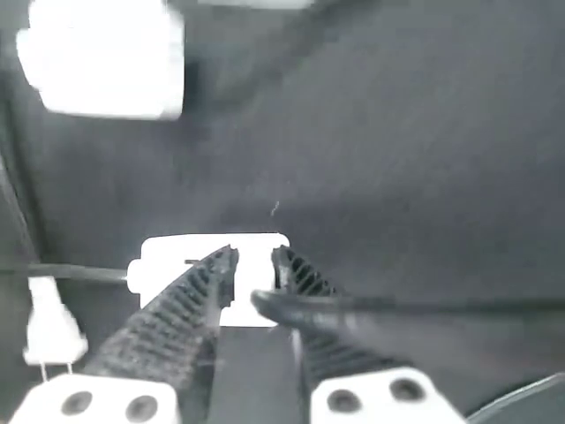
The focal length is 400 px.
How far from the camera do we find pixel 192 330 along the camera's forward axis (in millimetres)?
93

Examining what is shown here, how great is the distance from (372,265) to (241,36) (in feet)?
0.336

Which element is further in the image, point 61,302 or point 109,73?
point 61,302

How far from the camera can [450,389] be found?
0.168 meters

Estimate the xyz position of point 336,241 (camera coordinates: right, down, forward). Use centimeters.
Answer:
(2.4, 1.4, 16.2)

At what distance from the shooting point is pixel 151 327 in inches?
3.67

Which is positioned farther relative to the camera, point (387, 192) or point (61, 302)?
point (61, 302)

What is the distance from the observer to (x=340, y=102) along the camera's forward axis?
0.152 metres

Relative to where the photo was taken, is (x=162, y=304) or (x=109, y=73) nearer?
(x=162, y=304)

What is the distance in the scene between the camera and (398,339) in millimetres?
89

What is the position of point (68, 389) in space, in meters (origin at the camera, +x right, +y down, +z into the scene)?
(-0.039, 0.034, 0.075)

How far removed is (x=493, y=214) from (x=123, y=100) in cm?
14.2

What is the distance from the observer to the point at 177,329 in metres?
0.093

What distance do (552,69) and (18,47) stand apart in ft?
0.664

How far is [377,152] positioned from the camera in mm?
154

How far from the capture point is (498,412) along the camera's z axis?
16.8 cm

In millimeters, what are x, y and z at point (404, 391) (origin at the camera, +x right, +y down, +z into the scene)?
(25, 36, 78)

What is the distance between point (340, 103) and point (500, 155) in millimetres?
62

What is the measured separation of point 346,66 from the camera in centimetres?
14.9

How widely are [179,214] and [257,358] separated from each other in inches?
2.78

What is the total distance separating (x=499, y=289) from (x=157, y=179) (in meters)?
0.143

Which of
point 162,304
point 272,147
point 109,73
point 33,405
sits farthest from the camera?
point 272,147

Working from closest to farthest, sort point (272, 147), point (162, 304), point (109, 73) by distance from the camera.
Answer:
point (162, 304)
point (109, 73)
point (272, 147)
